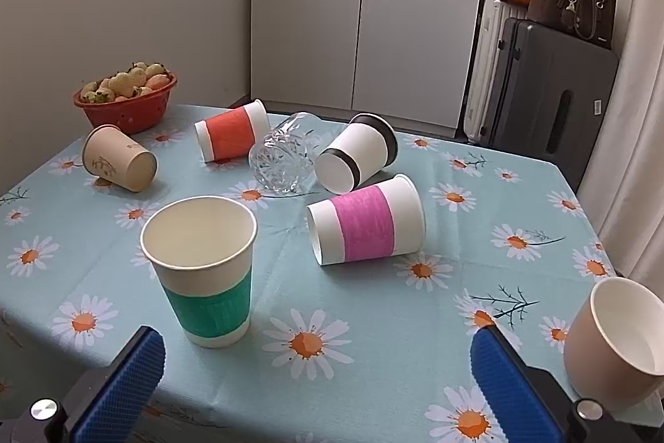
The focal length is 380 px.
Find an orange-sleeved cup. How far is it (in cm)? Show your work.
Pixel: (233, 131)
Opposite edges: (198, 144), (269, 123)
Size in pixels = √((269 - 198)² + (144 - 123)²) = 74 px
Real size ≈ 9.5 cm
Distance from the camera = focal length · real size / size in pixels = 380 · 9.5 / 74 = 48.8 cm
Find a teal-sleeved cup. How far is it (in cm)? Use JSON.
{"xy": [205, 269], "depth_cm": 20.9}
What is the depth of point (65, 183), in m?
0.443
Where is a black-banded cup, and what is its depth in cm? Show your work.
Pixel: (357, 152)
Opposite edges: (337, 137), (375, 174)
Size in pixels = √((375 - 337)² + (174 - 137)²) = 53 px
Real size ≈ 6.2 cm
Distance from the camera = focal length · real size / size in pixels = 380 · 6.2 / 53 = 44.5 cm
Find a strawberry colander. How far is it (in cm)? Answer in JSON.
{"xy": [128, 106], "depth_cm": 51.5}
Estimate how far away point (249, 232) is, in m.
0.245
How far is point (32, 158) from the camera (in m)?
0.698
